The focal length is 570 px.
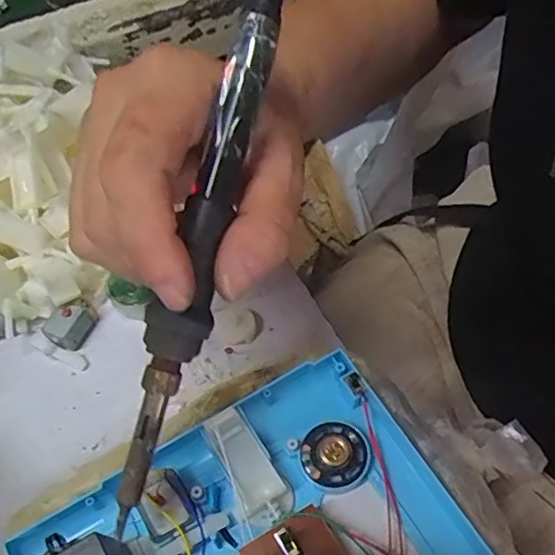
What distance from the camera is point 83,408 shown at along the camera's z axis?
0.29 m

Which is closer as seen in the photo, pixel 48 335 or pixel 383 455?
pixel 383 455

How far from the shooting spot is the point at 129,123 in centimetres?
17.7

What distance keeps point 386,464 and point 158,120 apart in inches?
6.47

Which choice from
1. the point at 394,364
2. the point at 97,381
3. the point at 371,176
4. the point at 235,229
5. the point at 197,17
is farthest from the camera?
the point at 371,176

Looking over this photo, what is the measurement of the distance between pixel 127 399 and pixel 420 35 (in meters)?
0.26

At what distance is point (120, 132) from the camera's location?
17.7 centimetres

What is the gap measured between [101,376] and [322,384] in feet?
0.40

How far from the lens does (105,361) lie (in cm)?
30.8

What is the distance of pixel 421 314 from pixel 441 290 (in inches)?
0.83

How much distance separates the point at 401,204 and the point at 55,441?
37.8 cm

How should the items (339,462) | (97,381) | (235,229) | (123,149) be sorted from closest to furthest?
(123,149) → (235,229) → (339,462) → (97,381)

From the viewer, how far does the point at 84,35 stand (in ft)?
1.44

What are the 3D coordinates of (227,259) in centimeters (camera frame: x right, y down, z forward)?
(-1.6, -0.5, 18.8)

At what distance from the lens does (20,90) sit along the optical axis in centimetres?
35.8

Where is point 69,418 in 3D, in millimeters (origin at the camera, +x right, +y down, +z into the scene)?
(-107, 73, 292)

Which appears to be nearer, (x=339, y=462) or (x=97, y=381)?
(x=339, y=462)

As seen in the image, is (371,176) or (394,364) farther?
(371,176)

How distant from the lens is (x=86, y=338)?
0.32 meters

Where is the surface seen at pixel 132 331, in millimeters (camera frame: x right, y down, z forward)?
(-80, 30, 317)

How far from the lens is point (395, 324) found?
1.245ft

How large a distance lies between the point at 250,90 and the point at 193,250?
0.06 meters

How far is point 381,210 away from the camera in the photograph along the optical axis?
1.827ft
